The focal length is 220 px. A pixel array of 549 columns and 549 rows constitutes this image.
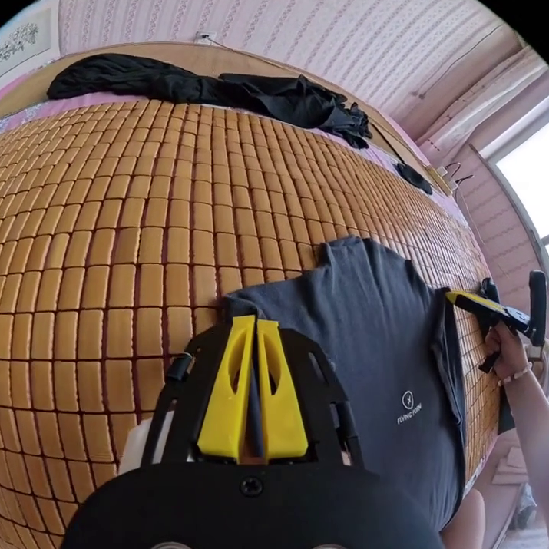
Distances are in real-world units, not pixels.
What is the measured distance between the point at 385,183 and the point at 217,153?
39.8 centimetres

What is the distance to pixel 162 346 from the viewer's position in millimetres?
139

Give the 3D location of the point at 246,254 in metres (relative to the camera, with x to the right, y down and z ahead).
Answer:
(-0.027, -0.020, 0.211)

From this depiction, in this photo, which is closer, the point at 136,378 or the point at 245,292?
the point at 136,378

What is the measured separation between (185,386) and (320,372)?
54 mm

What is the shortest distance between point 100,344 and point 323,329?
19.5cm

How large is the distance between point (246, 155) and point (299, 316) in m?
0.24

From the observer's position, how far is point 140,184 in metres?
0.20

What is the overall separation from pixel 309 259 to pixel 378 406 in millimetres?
184

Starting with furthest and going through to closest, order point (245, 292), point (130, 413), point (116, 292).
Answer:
1. point (245, 292)
2. point (116, 292)
3. point (130, 413)

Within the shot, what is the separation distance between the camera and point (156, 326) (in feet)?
0.47

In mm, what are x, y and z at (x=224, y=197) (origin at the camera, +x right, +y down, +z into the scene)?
(-54, -88, 236)

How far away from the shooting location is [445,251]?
500 millimetres

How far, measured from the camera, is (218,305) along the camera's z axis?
17.5 cm

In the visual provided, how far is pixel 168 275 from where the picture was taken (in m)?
0.17

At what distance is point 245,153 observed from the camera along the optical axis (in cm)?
29.8

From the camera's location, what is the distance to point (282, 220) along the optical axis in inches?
10.06

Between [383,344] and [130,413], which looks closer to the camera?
[130,413]

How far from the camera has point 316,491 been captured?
3.5 cm

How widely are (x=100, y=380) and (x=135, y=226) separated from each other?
134 mm

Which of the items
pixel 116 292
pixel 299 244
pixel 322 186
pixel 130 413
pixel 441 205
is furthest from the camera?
pixel 441 205

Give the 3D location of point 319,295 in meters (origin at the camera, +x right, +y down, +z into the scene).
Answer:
(0.046, 0.021, 0.218)

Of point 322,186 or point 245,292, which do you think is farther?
point 322,186
